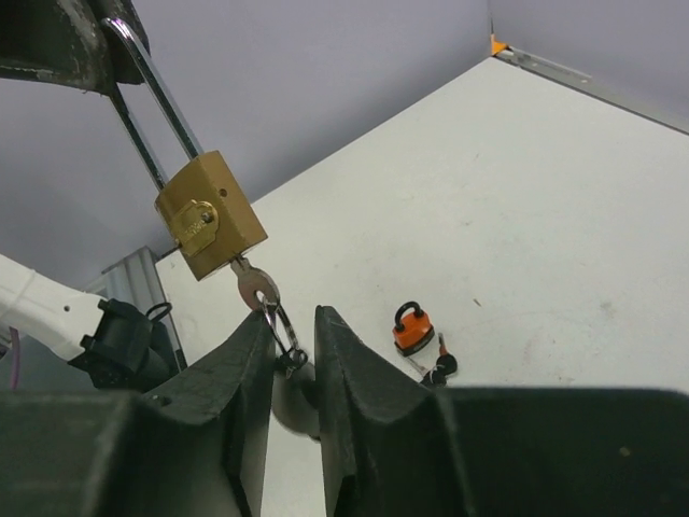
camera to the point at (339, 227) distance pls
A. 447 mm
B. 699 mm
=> B
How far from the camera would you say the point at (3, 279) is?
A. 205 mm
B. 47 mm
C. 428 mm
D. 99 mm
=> C
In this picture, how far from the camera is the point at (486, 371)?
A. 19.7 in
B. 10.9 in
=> A
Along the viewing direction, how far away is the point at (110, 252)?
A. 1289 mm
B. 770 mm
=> B
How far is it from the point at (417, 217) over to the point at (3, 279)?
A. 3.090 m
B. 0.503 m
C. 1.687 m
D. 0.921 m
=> B
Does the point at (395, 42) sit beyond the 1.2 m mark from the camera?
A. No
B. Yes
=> A
